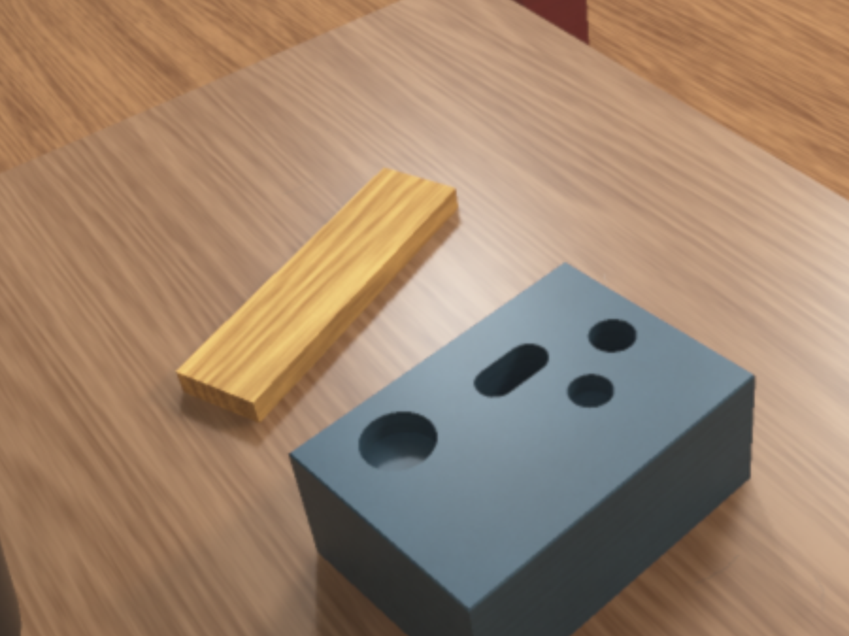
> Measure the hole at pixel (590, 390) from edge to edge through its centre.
12 mm
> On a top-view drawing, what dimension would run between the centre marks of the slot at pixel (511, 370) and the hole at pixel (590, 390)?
22 mm
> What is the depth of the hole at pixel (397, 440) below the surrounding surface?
8 mm
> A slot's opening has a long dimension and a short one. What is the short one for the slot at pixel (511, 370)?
12 mm
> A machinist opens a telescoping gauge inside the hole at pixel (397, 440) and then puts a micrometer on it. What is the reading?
20 mm
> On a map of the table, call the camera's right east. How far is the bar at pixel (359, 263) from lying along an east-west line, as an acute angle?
57°
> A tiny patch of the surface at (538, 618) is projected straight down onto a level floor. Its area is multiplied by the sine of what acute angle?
0°
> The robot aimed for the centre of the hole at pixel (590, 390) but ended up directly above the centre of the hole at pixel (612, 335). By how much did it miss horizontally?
21 mm
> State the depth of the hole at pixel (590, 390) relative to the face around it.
7 mm
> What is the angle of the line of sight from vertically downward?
48°
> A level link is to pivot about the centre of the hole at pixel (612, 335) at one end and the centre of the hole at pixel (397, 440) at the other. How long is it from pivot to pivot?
65 mm
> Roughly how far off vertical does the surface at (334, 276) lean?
90°
